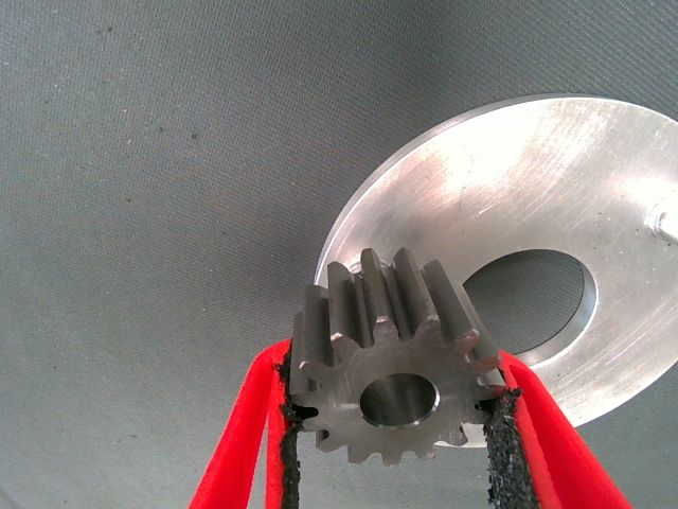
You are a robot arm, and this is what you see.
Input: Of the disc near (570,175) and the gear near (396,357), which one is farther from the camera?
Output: The disc.
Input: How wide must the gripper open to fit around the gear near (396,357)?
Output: 0.038m.
